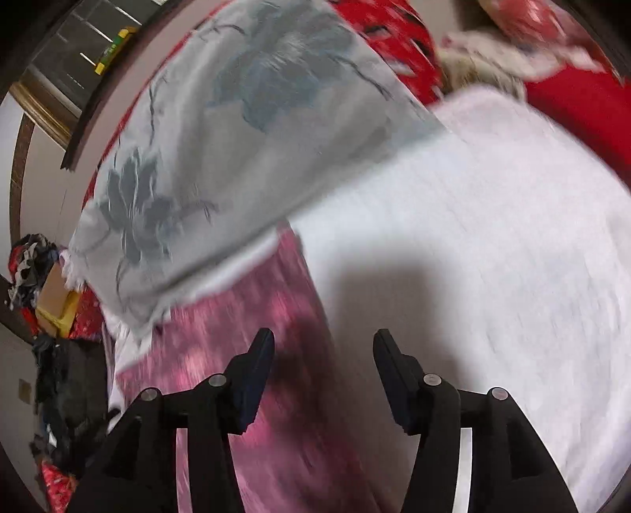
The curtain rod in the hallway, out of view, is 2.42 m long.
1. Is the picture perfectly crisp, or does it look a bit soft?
It looks a bit soft, with some blur on the fabrics.
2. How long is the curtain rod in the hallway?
The curtain rod in the hallway is 2.42 m long.
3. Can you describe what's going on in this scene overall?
A black two-jawed gripper is held over a white, bed-like surface with a shiny pinkish-purple cloth and a pale grey floral fabric on it. Red patterned fabrics lie near the top, and a cluttered pile of belongings is visible on the left.
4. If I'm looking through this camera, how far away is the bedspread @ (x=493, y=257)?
The bedspread @ (x=493, y=257) sits about 12.7 cm away.
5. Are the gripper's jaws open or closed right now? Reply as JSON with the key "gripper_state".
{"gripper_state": "open"}
